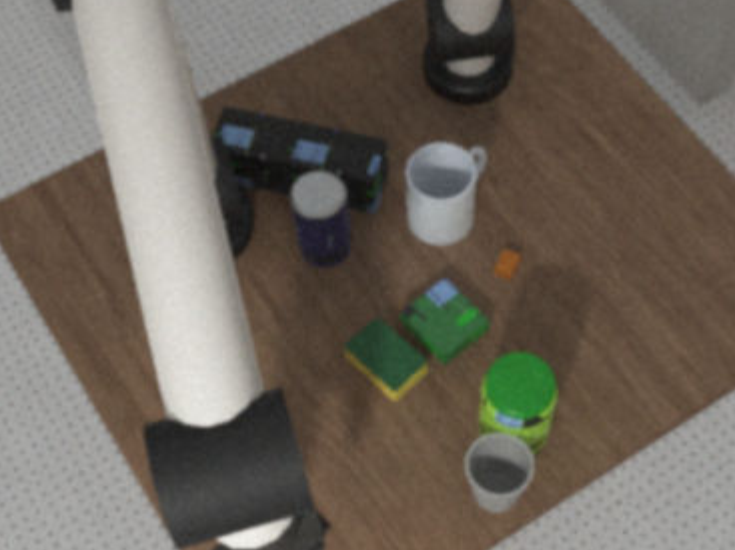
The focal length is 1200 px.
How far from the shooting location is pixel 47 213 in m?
1.560

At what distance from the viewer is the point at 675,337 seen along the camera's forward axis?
1.431 m

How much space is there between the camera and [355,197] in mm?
1513

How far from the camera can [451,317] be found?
4.685ft

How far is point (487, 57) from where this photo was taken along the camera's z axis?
1.559 m

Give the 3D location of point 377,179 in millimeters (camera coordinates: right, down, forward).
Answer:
(13, -119, 1499)

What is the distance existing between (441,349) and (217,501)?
1.818 ft

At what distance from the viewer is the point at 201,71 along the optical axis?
2.610 meters

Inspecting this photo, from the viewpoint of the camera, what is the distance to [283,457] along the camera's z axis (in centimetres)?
90.0

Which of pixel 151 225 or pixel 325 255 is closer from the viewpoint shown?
pixel 151 225

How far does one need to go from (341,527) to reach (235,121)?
0.530 metres

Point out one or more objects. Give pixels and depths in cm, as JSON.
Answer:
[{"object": "can", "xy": [321, 219], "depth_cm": 139.9}, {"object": "sponge", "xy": [385, 359], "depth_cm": 139.9}, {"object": "box", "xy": [445, 321], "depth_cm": 142.6}, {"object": "cup", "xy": [499, 471], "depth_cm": 135.3}]

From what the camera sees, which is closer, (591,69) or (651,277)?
(651,277)

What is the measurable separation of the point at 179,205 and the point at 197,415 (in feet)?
0.542

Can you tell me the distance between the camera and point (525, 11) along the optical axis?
1.694 m

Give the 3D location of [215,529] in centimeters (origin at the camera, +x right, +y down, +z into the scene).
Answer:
(-11.6, 19.3, 91.1)

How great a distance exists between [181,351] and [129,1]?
0.286 metres
